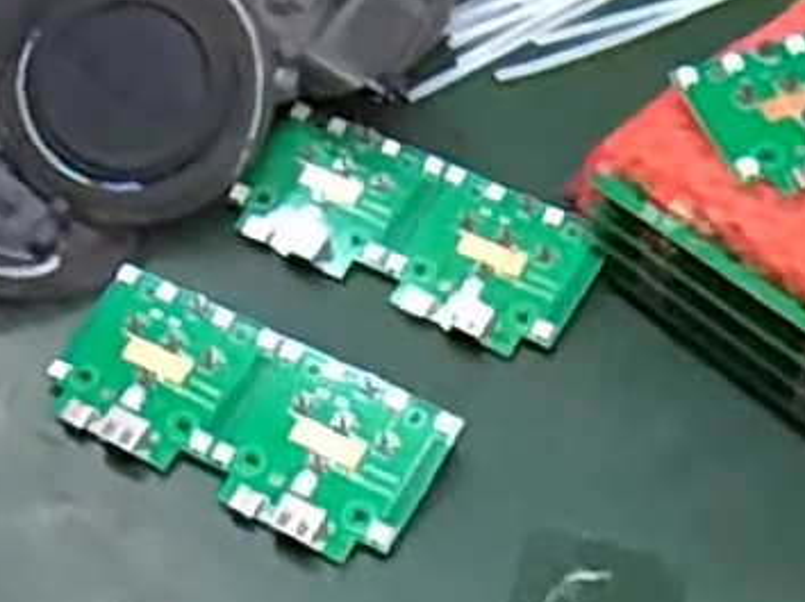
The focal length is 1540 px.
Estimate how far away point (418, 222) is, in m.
0.476
